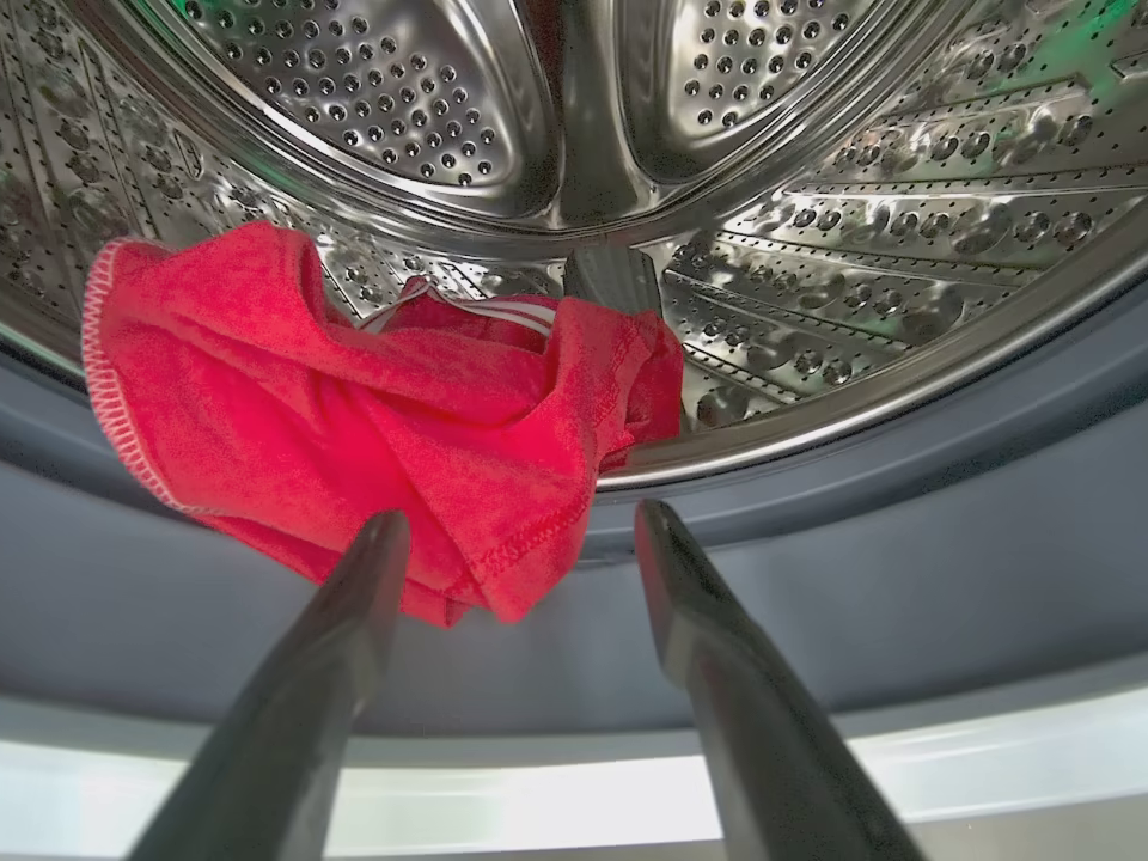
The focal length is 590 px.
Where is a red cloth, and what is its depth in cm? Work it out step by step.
Pixel: (292, 422)
Opposite edges: (85, 361), (595, 481)
Size in pixels = √((595 - 85)² + (481 - 361)²) = 524 px
Physical size ≈ 11.9 cm
Distance = focal length · physical size / size in pixels = 590 · 11.9 / 524 = 13.4 cm
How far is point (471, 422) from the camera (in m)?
0.152
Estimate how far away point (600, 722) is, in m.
0.143
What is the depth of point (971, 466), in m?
0.144
